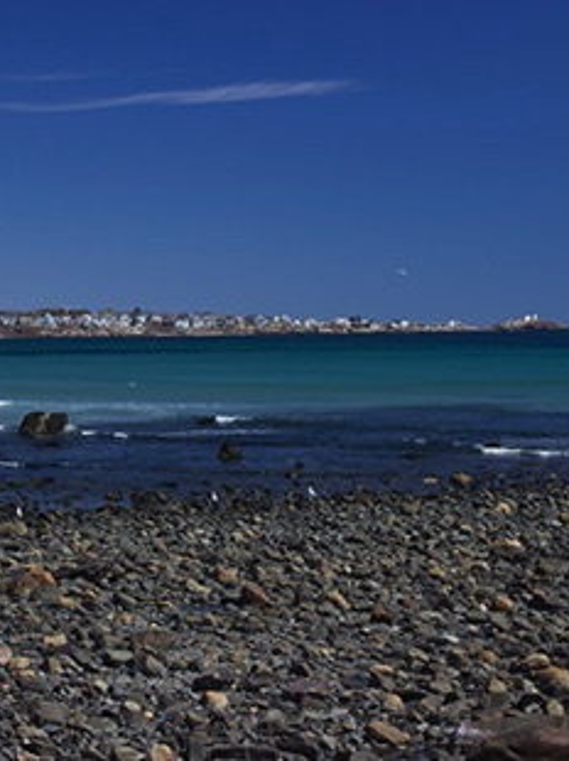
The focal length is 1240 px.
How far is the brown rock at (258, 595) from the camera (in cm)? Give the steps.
Endpoints: (239, 594), (272, 602)
Physical size ≈ 28.6 cm
Size in pixels = sqrt((272 - 239)^2 + (602 - 594)^2) = 34 px
Distance = focal length * physical size / size in pixels = 1240 * 28.6 / 34 = 1043.1 cm
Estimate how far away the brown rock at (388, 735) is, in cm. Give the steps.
Endpoints: (365, 726), (410, 741)
Physical size ≈ 26.7 cm
Size in pixels = sqrt((410 - 365)^2 + (741 - 726)^2) = 47 px
Distance = focal length * physical size / size in pixels = 1240 * 26.7 / 47 = 704.4 cm
